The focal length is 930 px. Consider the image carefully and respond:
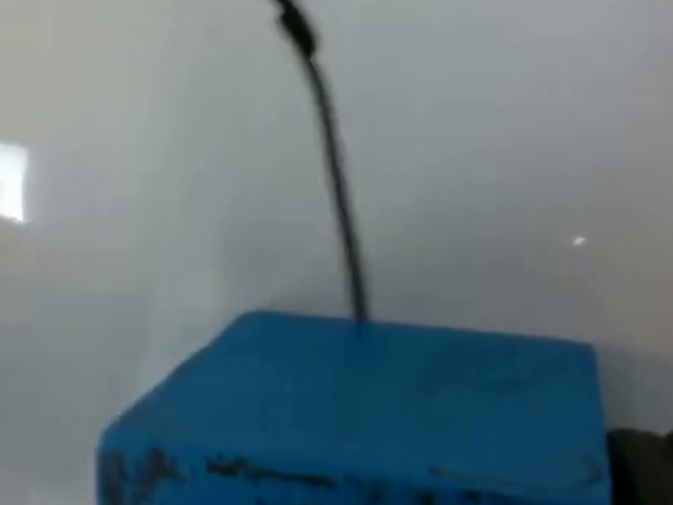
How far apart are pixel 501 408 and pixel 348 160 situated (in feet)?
0.15

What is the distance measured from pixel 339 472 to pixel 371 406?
0.01m

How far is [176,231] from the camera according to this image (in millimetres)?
144

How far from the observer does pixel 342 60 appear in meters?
0.13

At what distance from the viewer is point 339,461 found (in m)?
0.09

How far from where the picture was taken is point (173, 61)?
0.14 metres

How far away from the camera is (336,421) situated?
10.3 cm

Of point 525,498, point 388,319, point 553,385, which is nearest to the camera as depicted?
point 525,498

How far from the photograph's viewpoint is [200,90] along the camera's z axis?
0.455 ft

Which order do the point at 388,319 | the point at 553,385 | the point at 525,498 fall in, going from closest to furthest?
the point at 525,498 → the point at 553,385 → the point at 388,319

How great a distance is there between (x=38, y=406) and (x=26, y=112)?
4.9 centimetres

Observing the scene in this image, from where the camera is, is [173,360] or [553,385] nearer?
[553,385]

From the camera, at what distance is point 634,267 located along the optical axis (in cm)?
12.9

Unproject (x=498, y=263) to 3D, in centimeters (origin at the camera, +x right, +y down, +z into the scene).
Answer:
(2.3, 0.2, 13.3)

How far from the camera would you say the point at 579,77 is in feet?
0.41

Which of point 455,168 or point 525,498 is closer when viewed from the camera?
point 525,498

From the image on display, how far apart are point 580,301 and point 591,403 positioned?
24 millimetres

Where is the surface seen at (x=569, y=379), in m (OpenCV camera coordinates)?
(0.029, 0.016, 0.118)

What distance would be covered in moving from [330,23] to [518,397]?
0.06 metres

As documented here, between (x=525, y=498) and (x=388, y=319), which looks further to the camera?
(x=388, y=319)

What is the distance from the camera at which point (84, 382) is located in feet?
0.50

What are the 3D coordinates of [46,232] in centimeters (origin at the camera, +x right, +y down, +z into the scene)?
(-4.7, -0.3, 14.9)
